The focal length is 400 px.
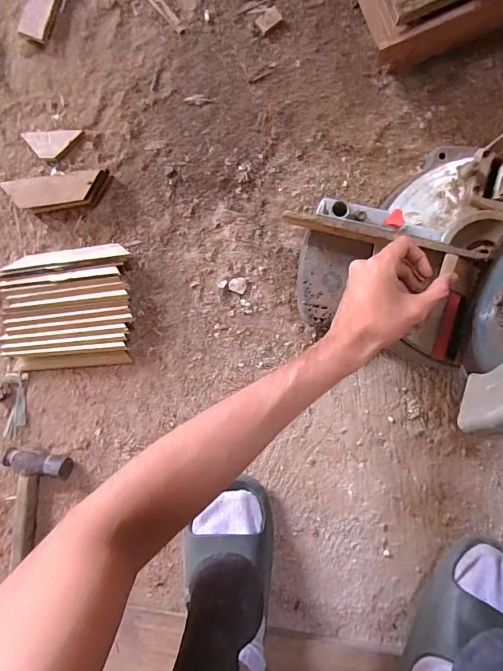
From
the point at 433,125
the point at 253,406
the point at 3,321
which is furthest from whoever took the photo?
the point at 3,321

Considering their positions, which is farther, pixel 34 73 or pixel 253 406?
pixel 34 73

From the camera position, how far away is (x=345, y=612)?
511 mm

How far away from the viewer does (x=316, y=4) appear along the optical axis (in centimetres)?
48.5

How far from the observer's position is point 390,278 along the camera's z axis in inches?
14.82

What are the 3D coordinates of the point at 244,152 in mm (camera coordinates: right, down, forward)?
(-8, -231, 501)

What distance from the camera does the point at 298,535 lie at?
0.516 meters

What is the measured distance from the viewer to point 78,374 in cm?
55.2

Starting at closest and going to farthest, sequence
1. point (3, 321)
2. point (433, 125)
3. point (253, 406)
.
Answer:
point (253, 406)
point (433, 125)
point (3, 321)

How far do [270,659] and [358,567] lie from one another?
0.161 meters

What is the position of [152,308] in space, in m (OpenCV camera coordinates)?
(-0.131, -0.035, 0.529)

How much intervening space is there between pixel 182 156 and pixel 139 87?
105 mm

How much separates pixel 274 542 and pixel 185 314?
32.0 cm

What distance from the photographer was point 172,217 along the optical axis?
520 mm

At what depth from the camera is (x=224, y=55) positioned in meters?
0.500

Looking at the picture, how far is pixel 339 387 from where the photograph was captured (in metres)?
0.506

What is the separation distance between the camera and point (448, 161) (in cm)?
45.1

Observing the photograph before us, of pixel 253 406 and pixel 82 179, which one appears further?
pixel 82 179

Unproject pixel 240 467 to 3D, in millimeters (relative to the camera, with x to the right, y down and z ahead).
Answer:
(-9, 108, 324)

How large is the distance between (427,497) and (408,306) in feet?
0.880

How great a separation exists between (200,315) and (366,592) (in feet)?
1.354

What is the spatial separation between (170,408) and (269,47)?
1.555ft

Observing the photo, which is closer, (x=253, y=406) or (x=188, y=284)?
(x=253, y=406)
